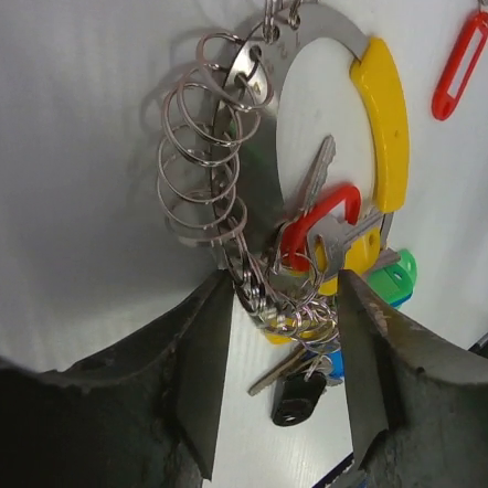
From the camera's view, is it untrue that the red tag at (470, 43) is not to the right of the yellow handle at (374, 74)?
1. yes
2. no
1
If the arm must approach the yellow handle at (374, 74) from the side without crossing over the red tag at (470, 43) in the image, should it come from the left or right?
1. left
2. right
1
